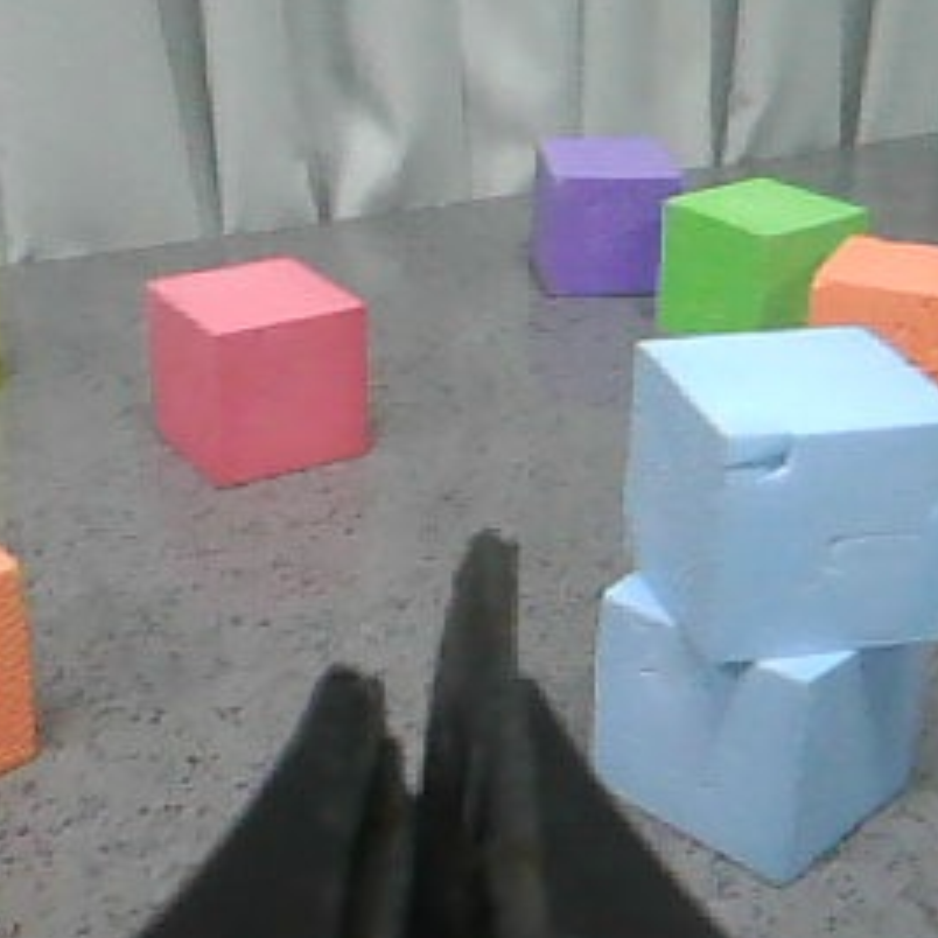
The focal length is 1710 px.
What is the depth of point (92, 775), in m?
0.454
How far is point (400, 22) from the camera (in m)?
0.873
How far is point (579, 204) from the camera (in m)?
0.777
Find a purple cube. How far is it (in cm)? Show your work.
Pixel: (603, 187)
Endpoints: (607, 138), (607, 292)
Size in the image = 292 − 138 = 154 px
Physical size ≈ 7.4 cm
Depth = focal length × physical size / size in the image = 1710 × 7.4 / 154 = 82.2 cm
